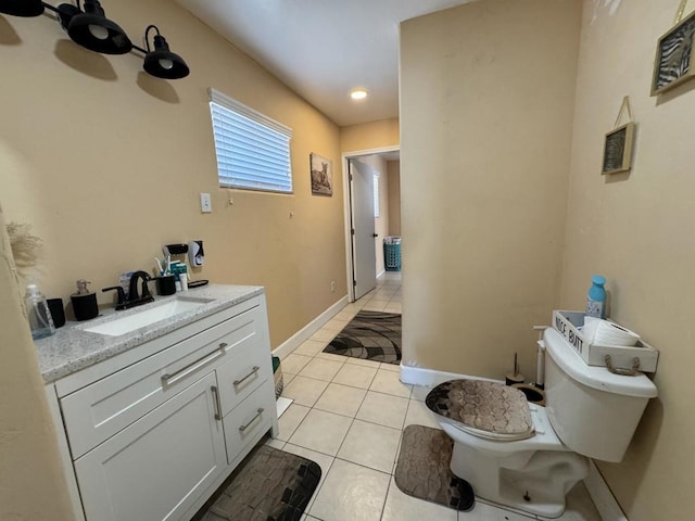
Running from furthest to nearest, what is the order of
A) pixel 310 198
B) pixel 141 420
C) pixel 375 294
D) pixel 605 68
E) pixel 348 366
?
pixel 375 294, pixel 310 198, pixel 348 366, pixel 605 68, pixel 141 420

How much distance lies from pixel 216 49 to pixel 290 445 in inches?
95.1

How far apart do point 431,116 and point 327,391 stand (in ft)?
6.43

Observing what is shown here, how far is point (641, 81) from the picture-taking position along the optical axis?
0.99 metres

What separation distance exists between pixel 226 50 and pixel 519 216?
213 centimetres

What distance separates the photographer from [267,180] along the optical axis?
90.1 inches

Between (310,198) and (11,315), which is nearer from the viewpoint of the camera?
(11,315)

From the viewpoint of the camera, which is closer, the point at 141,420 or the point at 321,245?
the point at 141,420

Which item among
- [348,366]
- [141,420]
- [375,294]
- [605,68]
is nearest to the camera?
[141,420]

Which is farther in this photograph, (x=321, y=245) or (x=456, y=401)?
(x=321, y=245)

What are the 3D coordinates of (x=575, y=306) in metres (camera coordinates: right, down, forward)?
(1.18, 0.24, 1.47)

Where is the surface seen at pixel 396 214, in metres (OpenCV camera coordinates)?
(1.10, -1.03, 6.31)

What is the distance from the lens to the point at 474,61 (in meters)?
1.62

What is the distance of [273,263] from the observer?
7.73ft

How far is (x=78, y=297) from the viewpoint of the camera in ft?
3.63

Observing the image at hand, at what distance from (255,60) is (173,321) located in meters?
2.00

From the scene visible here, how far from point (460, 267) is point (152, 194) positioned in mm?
1805

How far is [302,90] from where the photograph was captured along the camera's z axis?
2590 mm

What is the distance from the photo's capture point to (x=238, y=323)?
132cm

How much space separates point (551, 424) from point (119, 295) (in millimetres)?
1896

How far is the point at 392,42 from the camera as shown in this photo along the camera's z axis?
76.4 inches

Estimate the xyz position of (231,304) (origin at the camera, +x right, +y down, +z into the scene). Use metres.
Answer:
(-0.52, 0.20, 1.28)

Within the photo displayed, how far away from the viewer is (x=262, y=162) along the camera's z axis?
7.27 feet
